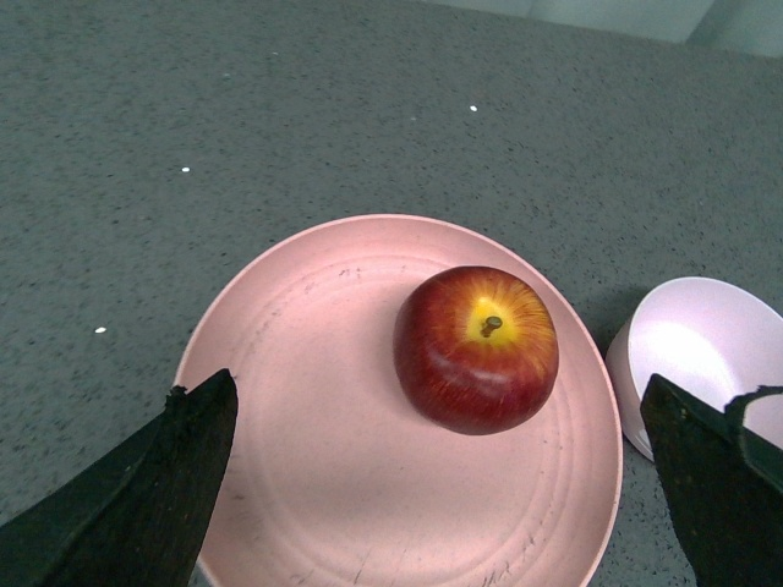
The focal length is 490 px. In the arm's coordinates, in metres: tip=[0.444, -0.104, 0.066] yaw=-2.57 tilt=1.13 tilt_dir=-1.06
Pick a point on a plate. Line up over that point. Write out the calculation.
Plate: at (346, 489)
Going straight down, the gripper lands at: (361, 525)
Offset right in the image ≈ -0.008 m
Offset up in the image ≈ 0.015 m
Image right, in the arm's axes = (cos(yaw), sin(yaw)) = (cos(-2.57), sin(-2.57)) = (-0.841, -0.541)
Image up, in the arm's axes = (-sin(yaw), cos(yaw)) = (0.541, -0.841)
Move = offset right × image right + offset up × image up = -0.008 × (-0.841, -0.541) + 0.015 × (0.541, -0.841) = (0.015, -0.008) m
New position = tip + move = (0.444, -0.104) + (0.015, -0.008) = (0.459, -0.112) m
Distance to move = √(0.015² + (-0.008)²) = 0.017 m
Already lined up (within 0.02 m)? 0.017 < 0.02, so yes
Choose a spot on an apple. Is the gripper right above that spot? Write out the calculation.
Apple: at (477, 355)
Going straight down, the gripper lands at: (361, 525)
Offset right in the image ≈ 0.039 m
Offset up in the image ≈ 0.055 m
Image right, in the arm's axes = (cos(yaw), sin(yaw)) = (cos(-2.57), sin(-2.57)) = (-0.841, -0.541)
Image up, in the arm's axes = (-sin(yaw), cos(yaw)) = (0.541, -0.841)
Move = offset right × image right + offset up × image up = 0.039 × (-0.841, -0.541) + 0.055 × (0.541, -0.841) = (-0.003, -0.067) m
New position = tip + move = (0.444, -0.104) + (-0.003, -0.067) = (0.441, -0.171) m
Distance to move = √((-0.003)² + (-0.067)²) = 0.067 m
Lined up (within 0.02 m)? 0.067 ≥ 0.02, so no
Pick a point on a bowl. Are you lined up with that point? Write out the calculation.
Bowl: at (702, 333)
Going straight down, the gripper lands at: (361, 525)
Offset right in the image ≈ 0.211 m
Offset up in the image ≈ 0.115 m
Image right, in the arm's axes = (cos(yaw), sin(yaw)) = (cos(-2.57), sin(-2.57)) = (-0.841, -0.541)
Image up, in the arm's axes = (-sin(yaw), cos(yaw)) = (0.541, -0.841)
Move = offset right × image right + offset up × image up = 0.211 × (-0.841, -0.541) + 0.115 × (0.541, -0.841) = (-0.115, -0.211) m
New position = tip + move = (0.444, -0.104) + (-0.115, -0.211) = (0.329, -0.315) m
Distance to move = √((-0.115)² + (-0.211)²) = 0.240 m
Lined up (within 0.02 m)? 0.240 ≥ 0.02, so no
